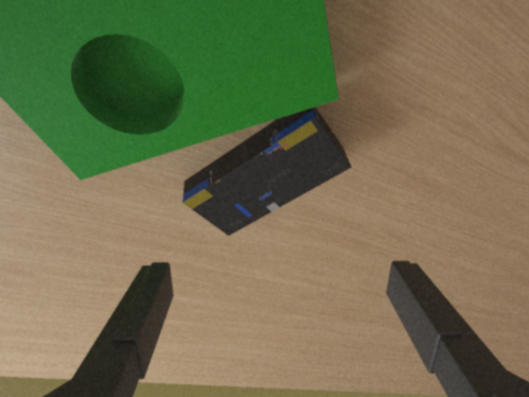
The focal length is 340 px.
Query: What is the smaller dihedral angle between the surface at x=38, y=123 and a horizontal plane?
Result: 0 deg.
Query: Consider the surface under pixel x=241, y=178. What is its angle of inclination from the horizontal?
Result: 0 deg.
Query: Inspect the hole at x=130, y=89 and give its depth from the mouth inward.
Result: 1.8 cm.
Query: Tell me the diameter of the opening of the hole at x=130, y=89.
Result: 5.0 cm.
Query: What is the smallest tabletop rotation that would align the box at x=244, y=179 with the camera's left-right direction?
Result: 36 deg.
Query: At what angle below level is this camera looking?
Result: 45 deg.
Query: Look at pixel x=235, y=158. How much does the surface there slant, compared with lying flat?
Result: 90 deg.
